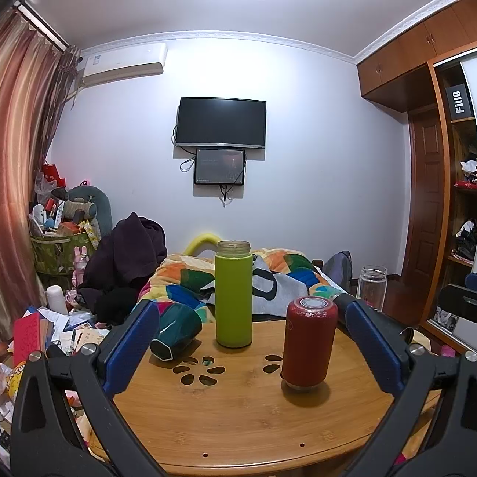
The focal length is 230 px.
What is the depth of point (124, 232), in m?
0.915
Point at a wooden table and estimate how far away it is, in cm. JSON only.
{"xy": [238, 421], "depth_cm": 19.2}
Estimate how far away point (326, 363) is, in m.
0.232
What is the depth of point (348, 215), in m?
2.063
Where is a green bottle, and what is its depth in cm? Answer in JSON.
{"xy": [234, 293], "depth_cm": 34.5}
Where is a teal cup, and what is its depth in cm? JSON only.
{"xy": [176, 332], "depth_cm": 30.6}
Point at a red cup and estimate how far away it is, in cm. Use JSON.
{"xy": [308, 343], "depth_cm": 22.2}
